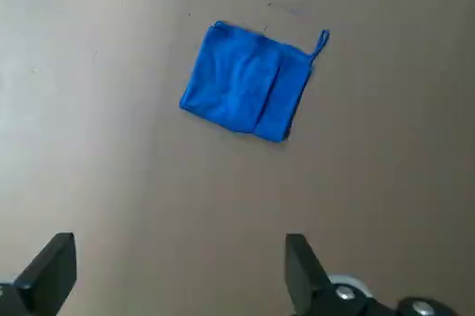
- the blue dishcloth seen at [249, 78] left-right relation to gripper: Right
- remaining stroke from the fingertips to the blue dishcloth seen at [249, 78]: 0.399m
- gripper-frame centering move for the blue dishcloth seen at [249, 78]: Right by 0.079m, up by 0.061m
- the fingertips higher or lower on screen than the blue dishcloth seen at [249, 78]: Lower
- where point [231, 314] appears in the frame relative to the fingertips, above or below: Below
